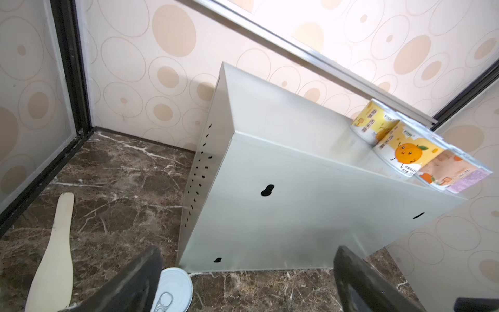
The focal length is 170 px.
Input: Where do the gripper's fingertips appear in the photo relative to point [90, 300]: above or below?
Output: Above.
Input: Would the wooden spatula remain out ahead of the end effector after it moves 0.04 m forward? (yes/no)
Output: Yes.
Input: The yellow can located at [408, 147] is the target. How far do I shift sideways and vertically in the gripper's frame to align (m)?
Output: Right 0.267 m, then down 0.029 m.
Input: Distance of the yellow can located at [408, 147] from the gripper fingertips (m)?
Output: 0.332 m.
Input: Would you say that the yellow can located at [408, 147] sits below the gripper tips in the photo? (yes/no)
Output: No.
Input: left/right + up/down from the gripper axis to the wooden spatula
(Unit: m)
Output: Left 0.312 m, then down 0.222 m.
